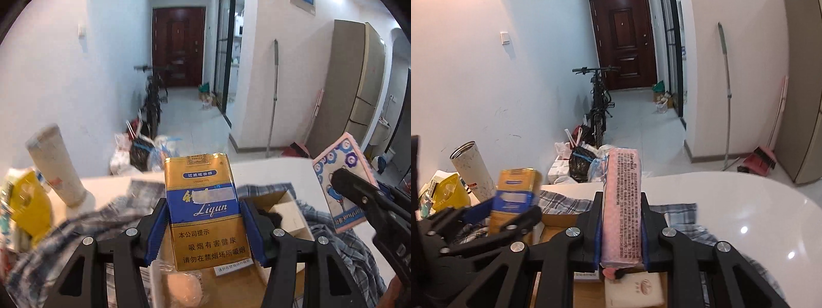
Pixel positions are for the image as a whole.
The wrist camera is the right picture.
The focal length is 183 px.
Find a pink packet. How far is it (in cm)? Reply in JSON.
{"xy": [622, 207], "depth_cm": 9.7}
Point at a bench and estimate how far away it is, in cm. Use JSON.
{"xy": [752, 204], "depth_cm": 29.4}
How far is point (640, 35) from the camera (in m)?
3.235
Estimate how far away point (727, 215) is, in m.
0.290
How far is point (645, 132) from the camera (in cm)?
218.8
